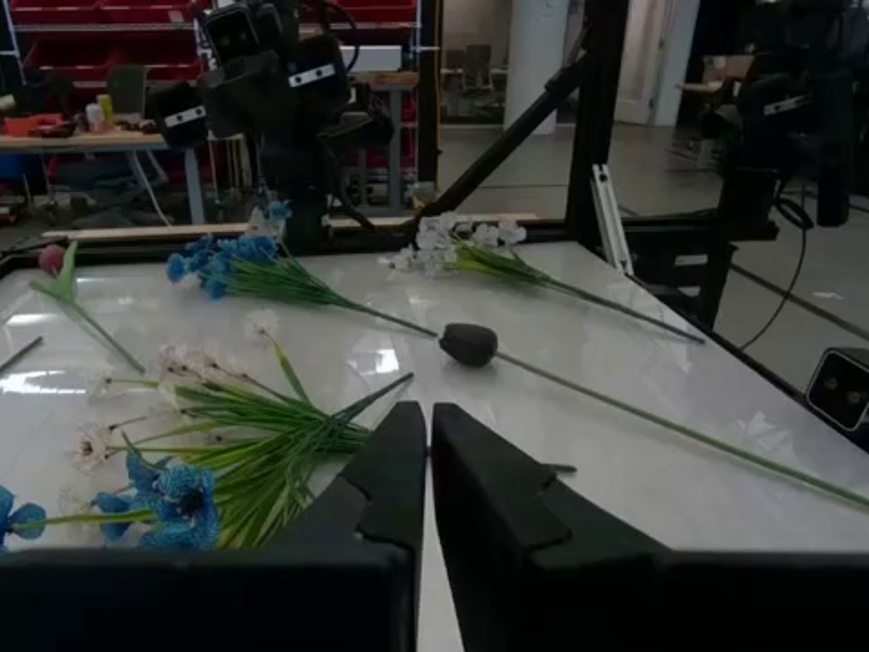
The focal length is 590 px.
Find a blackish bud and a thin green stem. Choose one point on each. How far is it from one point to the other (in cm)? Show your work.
Blackish bud: at (469, 341), depth ~ 47.0 cm
Thin green stem: at (839, 491), depth ~ 33.7 cm
Offset across the image ~ 21.2 cm
Depth offset = 47.0 - 33.7 = 13.3 cm
Straight-line distance = sqrt(offset across the image**2 + depth offset**2) = sqrt(21.2**2 + 13.3**2) = 25.0 cm
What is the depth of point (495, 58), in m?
4.912
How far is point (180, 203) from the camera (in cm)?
345.8
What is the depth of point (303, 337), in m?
0.536
